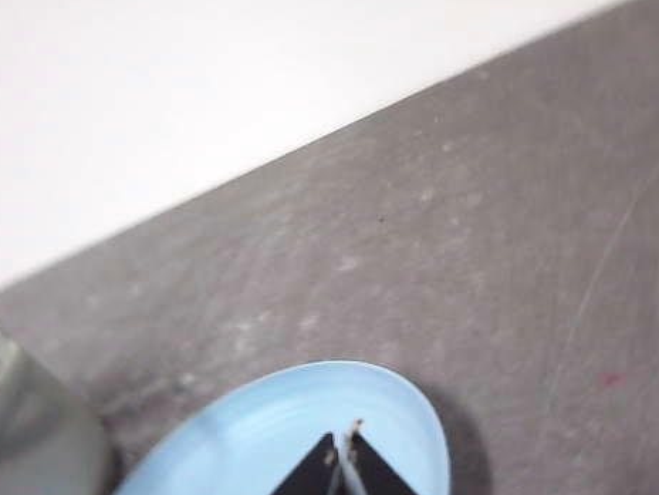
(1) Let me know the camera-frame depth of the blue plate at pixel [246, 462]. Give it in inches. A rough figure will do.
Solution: 14 inches
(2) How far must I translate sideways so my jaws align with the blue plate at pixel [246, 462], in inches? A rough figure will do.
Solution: Left 2 inches
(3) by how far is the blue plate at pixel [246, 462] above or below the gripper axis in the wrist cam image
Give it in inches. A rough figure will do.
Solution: Down 5 inches
